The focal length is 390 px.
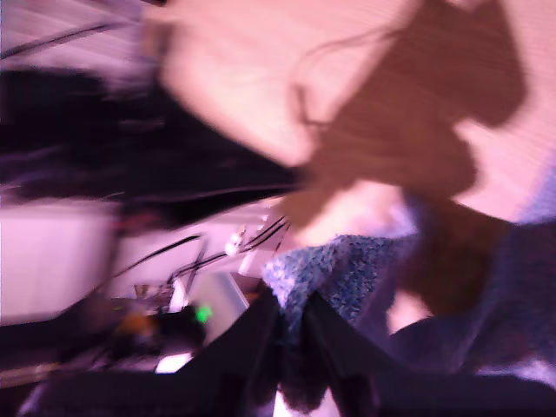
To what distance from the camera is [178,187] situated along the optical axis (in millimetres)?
179

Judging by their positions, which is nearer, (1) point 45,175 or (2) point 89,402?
(2) point 89,402

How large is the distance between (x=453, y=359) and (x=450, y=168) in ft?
0.409

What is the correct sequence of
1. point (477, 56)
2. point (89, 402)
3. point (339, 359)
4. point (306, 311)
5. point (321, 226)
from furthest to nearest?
1. point (321, 226)
2. point (477, 56)
3. point (306, 311)
4. point (339, 359)
5. point (89, 402)

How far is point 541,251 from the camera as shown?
0.716 ft

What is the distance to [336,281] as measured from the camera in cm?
12.9

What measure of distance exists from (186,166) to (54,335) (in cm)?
32.3

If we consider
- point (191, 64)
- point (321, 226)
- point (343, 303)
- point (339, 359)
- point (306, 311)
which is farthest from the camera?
point (191, 64)

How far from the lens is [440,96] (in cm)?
27.6

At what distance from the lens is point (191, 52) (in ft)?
1.900

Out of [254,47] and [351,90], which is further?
[254,47]

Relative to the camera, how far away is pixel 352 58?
1.109 feet

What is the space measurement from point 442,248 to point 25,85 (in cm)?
26.2

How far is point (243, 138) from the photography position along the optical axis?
469 mm

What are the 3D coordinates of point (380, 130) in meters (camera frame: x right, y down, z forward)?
(0.077, -0.064, 0.315)

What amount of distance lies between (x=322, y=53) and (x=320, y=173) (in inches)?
4.36

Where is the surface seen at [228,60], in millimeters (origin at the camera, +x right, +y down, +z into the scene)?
(-70, -190, 498)

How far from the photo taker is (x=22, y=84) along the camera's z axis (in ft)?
0.602

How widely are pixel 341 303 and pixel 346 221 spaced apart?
0.710 ft

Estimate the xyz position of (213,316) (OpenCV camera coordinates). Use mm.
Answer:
(-90, 136, 503)

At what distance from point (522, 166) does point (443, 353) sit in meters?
0.127

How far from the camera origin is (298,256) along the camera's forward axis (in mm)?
118

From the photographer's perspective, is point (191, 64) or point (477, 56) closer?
point (477, 56)
